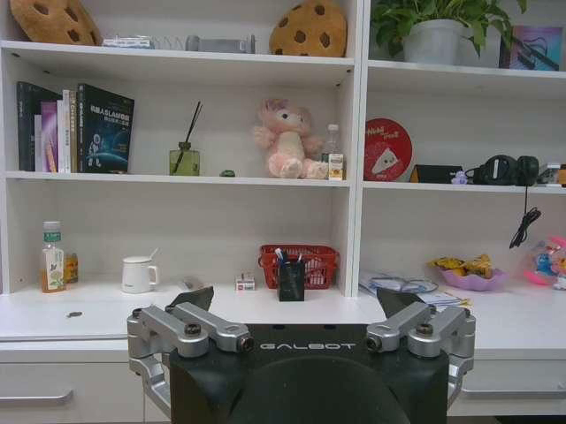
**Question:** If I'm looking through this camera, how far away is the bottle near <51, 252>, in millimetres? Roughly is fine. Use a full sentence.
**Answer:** In this image, the depth of the bottle near <51, 252> is roughly 982 mm.

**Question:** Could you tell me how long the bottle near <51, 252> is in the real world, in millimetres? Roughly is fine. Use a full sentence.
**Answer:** End to end, the bottle near <51, 252> spans about 202 mm.

